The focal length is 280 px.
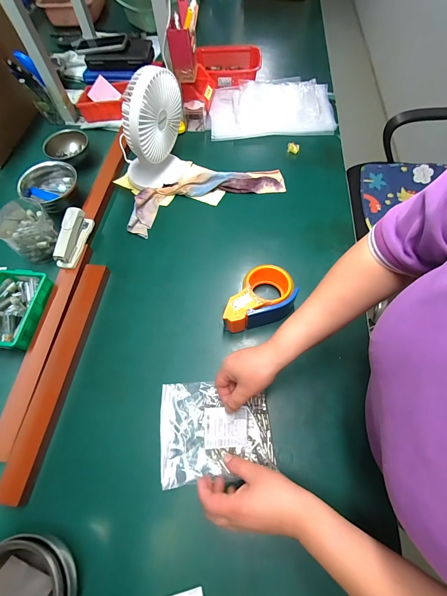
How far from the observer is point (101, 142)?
0.809 meters

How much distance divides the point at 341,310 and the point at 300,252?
285 mm

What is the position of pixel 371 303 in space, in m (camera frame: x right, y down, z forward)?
(0.175, 0.006, 0.331)

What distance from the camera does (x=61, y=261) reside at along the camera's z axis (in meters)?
0.552

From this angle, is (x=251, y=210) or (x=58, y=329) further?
(x=251, y=210)

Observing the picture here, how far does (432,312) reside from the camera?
0.666 feet

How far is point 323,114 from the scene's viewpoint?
746 mm

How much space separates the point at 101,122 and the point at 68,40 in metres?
0.594

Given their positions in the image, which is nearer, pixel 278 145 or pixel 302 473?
pixel 302 473

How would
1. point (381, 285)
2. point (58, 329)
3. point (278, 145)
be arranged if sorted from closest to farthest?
point (381, 285) → point (58, 329) → point (278, 145)

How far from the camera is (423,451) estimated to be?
0.637 feet

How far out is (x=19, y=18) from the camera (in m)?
0.610

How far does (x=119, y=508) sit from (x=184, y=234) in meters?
0.518

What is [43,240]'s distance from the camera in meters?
0.576

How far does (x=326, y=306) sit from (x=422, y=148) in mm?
1079

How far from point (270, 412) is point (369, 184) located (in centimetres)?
98.6

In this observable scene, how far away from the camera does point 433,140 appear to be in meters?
1.005

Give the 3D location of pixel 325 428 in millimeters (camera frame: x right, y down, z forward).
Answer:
(161, 205, 440)

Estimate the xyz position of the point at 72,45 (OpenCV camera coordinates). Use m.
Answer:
(-0.565, -0.945, 1.045)

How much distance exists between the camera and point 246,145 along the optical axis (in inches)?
29.63

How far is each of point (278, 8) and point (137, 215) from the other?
1325mm

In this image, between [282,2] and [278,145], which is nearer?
[278,145]

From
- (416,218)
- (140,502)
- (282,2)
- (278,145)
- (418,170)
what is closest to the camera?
(416,218)
